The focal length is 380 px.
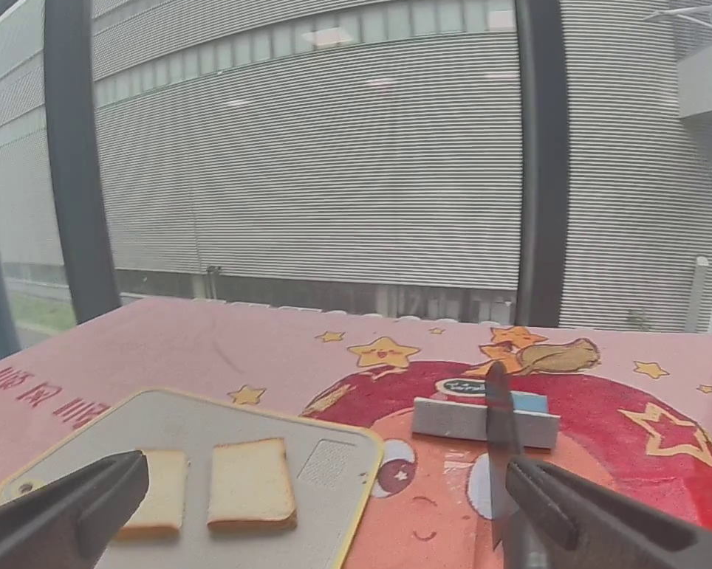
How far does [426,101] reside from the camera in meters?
0.84

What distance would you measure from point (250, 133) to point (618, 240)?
0.95 meters

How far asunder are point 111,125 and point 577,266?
1.47 meters

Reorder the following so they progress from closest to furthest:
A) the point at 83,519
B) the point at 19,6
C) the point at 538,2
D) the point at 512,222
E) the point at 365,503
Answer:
1. the point at 83,519
2. the point at 365,503
3. the point at 538,2
4. the point at 512,222
5. the point at 19,6

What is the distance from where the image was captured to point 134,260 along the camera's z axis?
126.4 centimetres

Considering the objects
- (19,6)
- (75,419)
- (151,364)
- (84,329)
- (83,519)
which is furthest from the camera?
(19,6)

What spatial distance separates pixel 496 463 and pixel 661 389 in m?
0.24

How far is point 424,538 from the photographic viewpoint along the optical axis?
20.9cm

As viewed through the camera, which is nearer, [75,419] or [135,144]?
[75,419]

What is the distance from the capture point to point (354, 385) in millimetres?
387

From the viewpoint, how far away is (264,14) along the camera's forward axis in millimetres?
875

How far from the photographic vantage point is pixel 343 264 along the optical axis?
40.01 inches

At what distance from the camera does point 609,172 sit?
71.3 cm

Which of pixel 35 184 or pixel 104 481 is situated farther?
pixel 35 184

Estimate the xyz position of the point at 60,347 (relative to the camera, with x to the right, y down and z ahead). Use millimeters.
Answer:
(-425, 95, 465)

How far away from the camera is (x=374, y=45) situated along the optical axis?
0.83 m

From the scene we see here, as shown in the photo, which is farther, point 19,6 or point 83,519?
point 19,6

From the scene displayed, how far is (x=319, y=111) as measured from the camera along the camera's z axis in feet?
3.01

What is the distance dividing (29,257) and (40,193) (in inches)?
14.24

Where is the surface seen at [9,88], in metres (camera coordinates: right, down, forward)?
(-1.540, -0.882, 1.206)

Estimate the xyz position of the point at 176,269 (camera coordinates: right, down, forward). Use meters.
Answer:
(-0.600, -0.046, 1.206)

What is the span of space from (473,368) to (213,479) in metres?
0.29

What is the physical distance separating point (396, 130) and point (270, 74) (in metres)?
0.37
